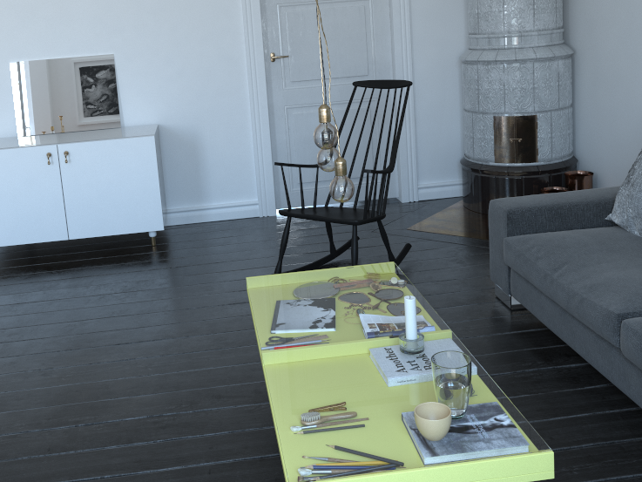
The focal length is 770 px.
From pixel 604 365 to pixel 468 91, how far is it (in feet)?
8.91

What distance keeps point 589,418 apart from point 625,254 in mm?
735

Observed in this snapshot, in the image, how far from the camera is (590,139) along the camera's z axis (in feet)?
16.4

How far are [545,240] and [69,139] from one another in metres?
5.49

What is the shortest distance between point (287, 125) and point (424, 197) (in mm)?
1136

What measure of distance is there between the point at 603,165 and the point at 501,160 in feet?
2.01

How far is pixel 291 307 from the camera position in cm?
991

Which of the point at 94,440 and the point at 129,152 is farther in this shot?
the point at 129,152

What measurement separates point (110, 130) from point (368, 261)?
472cm

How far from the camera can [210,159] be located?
5354 mm

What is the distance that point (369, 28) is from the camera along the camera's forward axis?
5.34 m

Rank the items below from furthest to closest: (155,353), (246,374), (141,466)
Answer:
(155,353)
(246,374)
(141,466)

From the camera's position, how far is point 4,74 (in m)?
4.96

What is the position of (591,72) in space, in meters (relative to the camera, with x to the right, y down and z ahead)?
(1.71, -1.06, 4.86)

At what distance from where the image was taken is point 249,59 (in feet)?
17.0

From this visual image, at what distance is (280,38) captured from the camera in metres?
5.25

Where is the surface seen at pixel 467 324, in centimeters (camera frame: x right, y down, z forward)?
(64, 36, 352)

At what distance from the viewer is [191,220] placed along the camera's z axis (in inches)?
214

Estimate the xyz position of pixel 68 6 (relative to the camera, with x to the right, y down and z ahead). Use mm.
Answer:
(-1692, -1562, 4909)

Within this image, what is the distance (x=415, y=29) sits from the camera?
534 cm

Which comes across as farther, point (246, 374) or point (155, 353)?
point (155, 353)

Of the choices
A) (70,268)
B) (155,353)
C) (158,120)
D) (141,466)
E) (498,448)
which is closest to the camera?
(141,466)

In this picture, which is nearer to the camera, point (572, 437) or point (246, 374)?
point (572, 437)
